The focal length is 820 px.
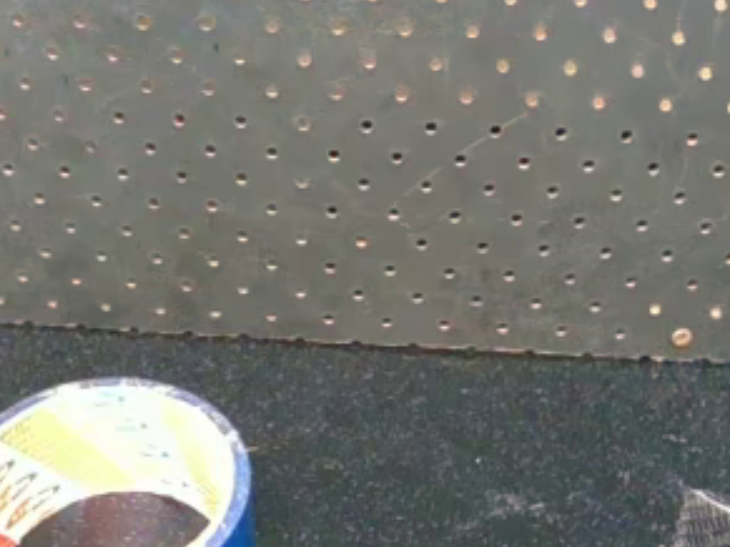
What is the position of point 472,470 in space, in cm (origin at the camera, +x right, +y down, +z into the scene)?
(3.7, 6.8, 29.0)

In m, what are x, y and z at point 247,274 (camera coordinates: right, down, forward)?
(-0.049, 0.000, 0.334)

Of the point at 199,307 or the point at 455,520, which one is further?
the point at 199,307

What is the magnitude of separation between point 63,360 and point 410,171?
0.530ft

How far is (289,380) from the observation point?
0.325 meters

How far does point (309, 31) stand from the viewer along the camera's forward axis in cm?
28.8

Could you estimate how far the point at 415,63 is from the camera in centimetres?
29.2

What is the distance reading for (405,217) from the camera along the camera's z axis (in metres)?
0.320

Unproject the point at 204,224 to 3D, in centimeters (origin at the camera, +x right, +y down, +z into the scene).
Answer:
(-6.5, -2.0, 32.5)

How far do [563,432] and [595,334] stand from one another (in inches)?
1.96

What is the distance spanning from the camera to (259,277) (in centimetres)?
33.4

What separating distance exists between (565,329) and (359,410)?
0.091 metres

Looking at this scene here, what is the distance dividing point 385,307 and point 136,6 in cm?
15.1

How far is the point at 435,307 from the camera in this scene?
1.104 ft

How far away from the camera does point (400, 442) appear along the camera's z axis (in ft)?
0.980

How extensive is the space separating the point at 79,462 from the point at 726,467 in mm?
221

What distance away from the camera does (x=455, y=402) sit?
1.041 feet

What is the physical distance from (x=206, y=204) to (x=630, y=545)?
192 millimetres

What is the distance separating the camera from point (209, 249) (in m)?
0.330
